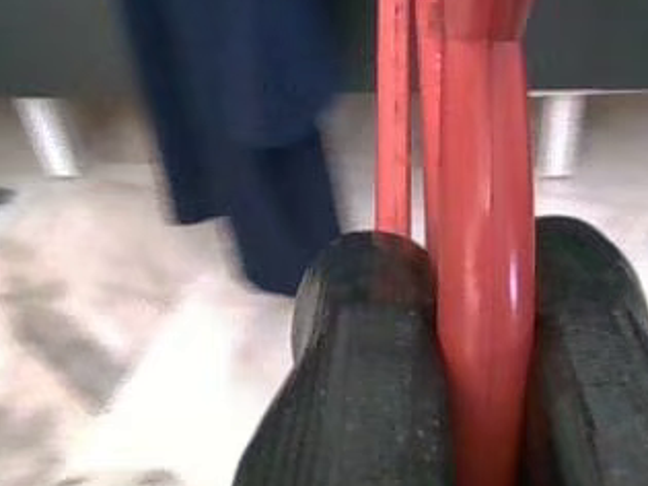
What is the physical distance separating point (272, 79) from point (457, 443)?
503 millimetres

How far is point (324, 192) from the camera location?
730 mm

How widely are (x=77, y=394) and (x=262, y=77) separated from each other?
2.010 ft

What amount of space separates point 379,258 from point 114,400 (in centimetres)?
98.7

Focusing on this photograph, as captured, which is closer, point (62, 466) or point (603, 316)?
point (603, 316)

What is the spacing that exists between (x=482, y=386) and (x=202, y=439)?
0.935 m

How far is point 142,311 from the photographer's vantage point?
1.104 m

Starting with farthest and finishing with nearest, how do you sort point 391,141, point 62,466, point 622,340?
point 62,466 → point 391,141 → point 622,340

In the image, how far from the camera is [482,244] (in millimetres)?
69

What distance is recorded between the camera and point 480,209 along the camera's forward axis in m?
0.070

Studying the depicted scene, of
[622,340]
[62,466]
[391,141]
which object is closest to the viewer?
[622,340]

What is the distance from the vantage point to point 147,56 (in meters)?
0.813

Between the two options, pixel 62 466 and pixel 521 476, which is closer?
pixel 521 476

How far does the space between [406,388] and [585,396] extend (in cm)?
1.4

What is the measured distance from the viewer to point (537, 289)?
0.245ft

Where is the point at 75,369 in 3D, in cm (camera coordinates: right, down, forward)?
(-30.1, 15.4, 105.3)

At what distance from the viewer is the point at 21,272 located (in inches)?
46.22

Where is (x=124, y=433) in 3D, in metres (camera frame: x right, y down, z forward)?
(-0.226, 0.217, 0.985)

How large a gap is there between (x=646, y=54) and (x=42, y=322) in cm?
82.0

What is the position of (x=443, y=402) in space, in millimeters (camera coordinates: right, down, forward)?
(9, 12, 65)

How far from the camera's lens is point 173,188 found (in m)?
0.961

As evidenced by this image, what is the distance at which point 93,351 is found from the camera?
1.069 m

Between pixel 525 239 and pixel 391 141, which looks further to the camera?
pixel 391 141
